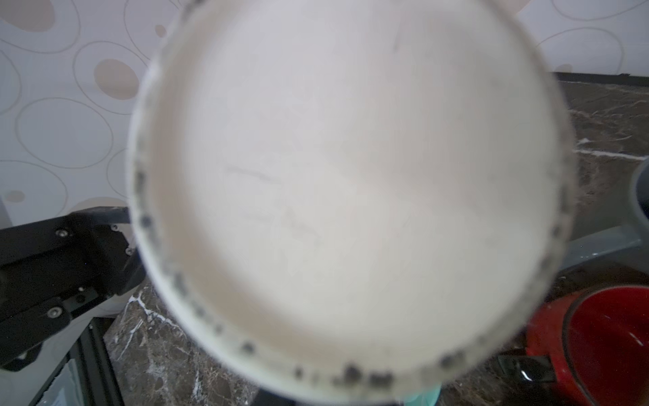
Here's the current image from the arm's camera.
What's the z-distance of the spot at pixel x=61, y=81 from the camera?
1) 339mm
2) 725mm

1)

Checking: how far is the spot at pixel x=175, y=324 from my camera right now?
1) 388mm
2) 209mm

1)

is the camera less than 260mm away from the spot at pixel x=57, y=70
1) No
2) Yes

1)

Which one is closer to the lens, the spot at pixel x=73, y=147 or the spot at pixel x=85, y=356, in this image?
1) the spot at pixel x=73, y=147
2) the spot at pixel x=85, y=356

1)

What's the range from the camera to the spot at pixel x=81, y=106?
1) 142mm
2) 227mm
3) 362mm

3)

